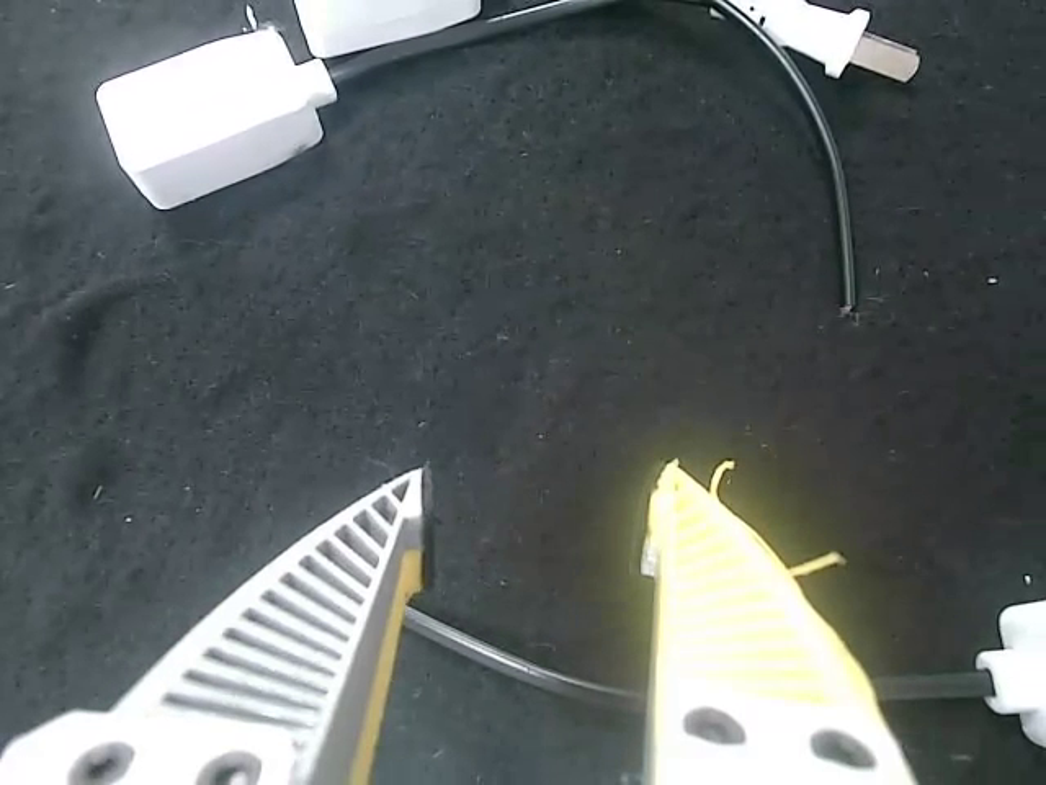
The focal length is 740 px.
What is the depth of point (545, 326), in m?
0.182
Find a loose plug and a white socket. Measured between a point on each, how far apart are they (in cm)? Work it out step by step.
Loose plug: at (827, 33), depth ≈ 18.3 cm
White socket: at (211, 115), depth ≈ 18.2 cm
Offset across the image ≈ 15.2 cm
Depth offset = 18.3 − 18.2 = 0.1 cm
Distance = √(offset across the image² + depth offset²) = √(15.2² + 0.1²) = 15.2 cm
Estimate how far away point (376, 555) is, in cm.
10.4
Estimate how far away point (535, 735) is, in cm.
15.7
